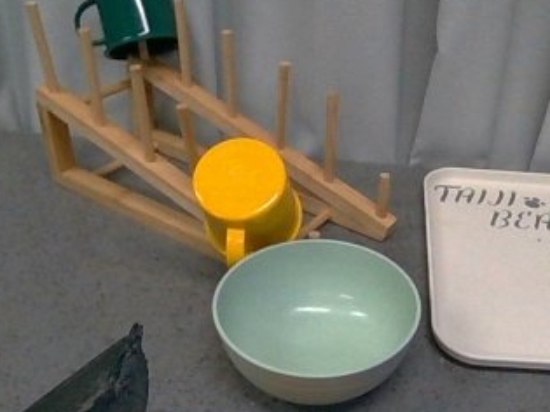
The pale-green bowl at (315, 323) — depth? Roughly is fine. about 51 cm
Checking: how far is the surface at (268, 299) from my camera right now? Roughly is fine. about 51 cm
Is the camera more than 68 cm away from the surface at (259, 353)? no
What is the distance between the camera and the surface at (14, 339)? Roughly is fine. about 52 cm
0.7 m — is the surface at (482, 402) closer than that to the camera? yes
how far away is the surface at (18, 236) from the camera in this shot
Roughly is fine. about 64 cm
